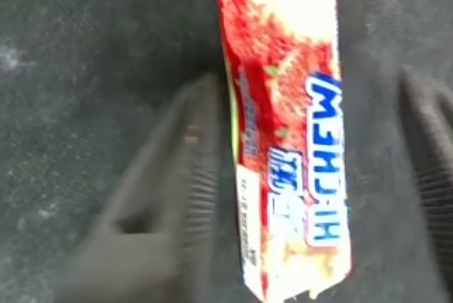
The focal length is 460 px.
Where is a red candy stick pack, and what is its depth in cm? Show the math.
Pixel: (286, 93)
Edge pixels: (229, 81), (340, 76)
Apparent size = sqrt((340 - 229)^2 + (81 - 76)^2) = 111 px
True size ≈ 2.6 cm
Depth = focal length * true size / apparent size = 460 * 2.6 / 111 = 10.8 cm
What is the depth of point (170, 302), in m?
0.068
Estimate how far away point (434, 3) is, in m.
0.154
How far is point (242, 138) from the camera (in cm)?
10.9
